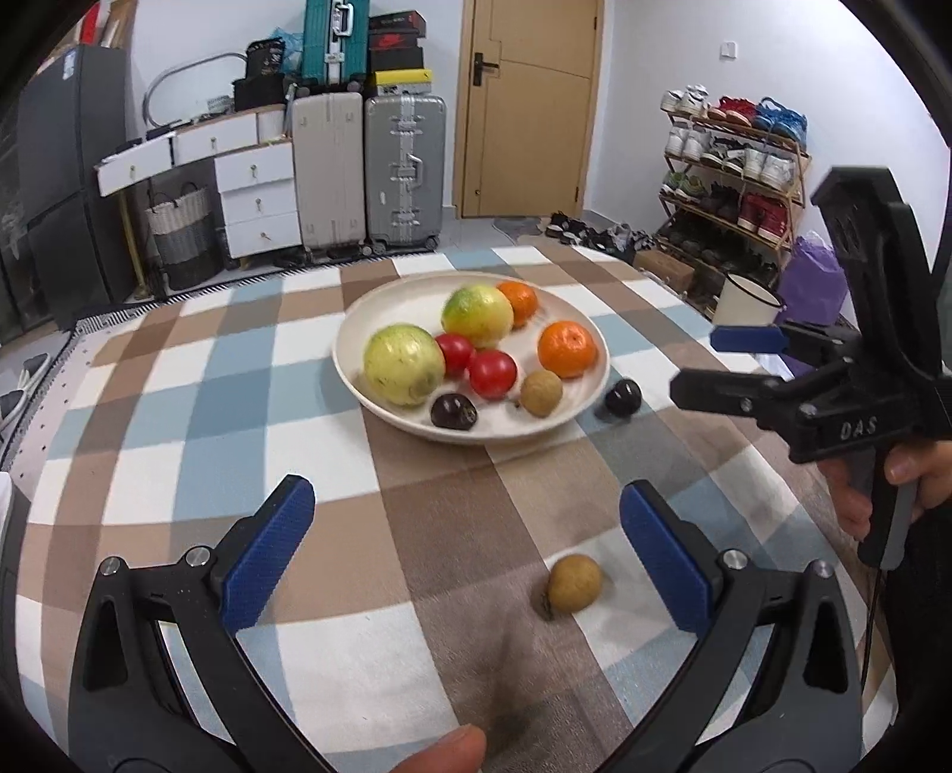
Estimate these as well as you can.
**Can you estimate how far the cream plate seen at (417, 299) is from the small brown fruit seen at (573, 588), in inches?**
10.4 in

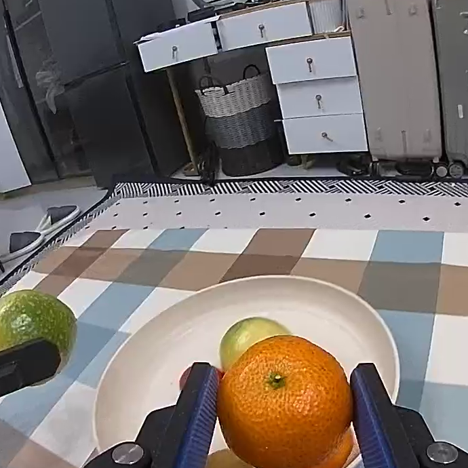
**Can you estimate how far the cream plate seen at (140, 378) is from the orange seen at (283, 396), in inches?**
8.4 in

